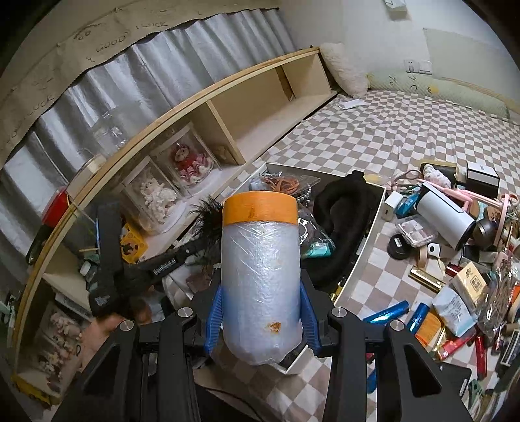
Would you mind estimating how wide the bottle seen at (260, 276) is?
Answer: I'd say 4.0 cm.
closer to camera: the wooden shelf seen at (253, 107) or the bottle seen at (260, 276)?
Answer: Should be the bottle.
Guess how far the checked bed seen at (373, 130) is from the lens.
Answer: About 57.1 cm from the camera.
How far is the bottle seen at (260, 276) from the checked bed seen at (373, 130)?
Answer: Just about 71.4 cm.
